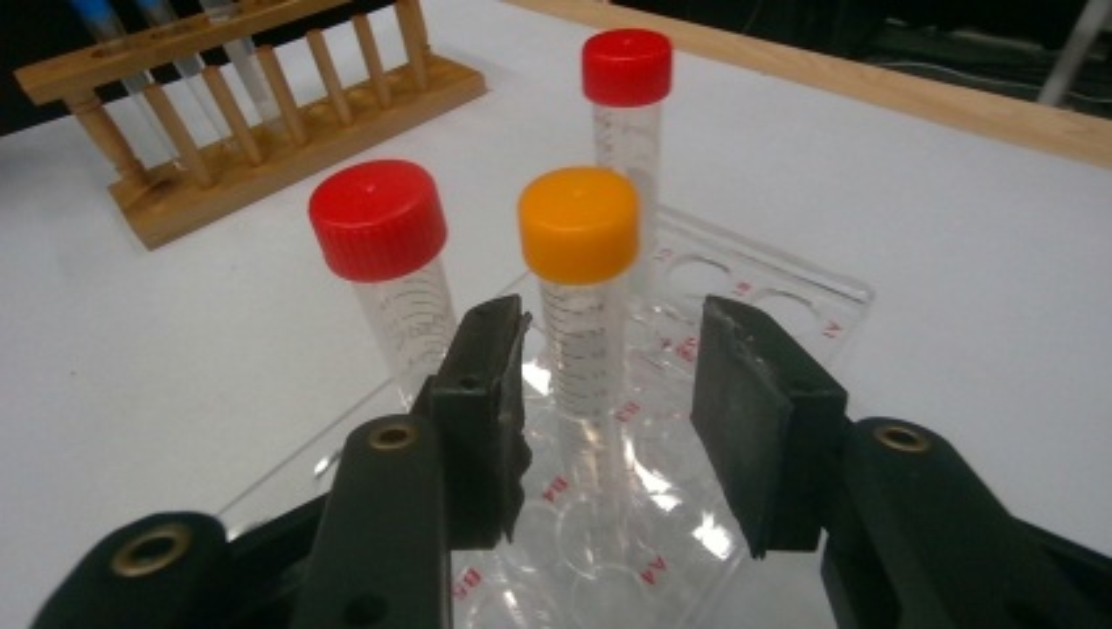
Input: Depth-wise, the wooden rack or the orange cap located at x=578, y=205: which comes first?
Output: The orange cap
Input: Let's figure out how wide the red cap located at x=376, y=216 is.
Output: 2.0 cm
Input: I need the width of the orange cap located at x=578, y=205.
Output: 1.9 cm
Input: Depth to the red cap located at x=376, y=216, please.
Output: 8.7 cm
